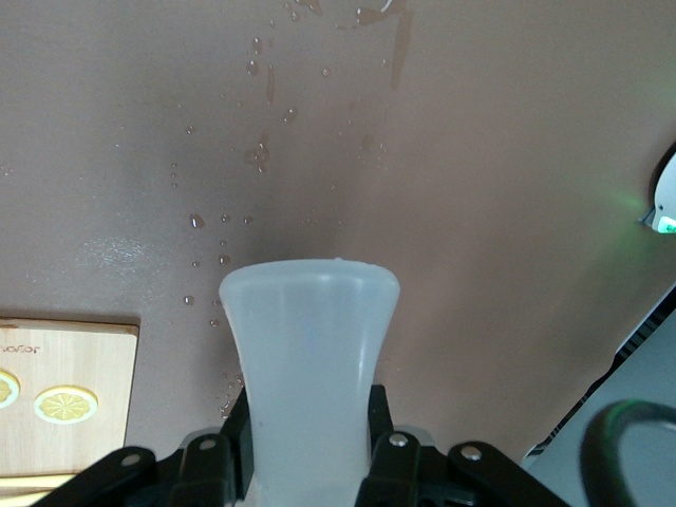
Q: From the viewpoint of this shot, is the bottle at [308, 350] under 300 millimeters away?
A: yes
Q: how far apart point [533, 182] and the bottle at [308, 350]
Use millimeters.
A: Around 435 millimeters, point to point.
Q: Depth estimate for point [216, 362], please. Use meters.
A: About 0.499 meters.
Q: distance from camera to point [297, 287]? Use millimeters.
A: Close to 143 millimeters.
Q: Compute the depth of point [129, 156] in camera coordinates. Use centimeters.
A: 34.2 centimeters from the camera.
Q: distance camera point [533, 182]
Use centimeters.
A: Looks like 48.4 centimeters.
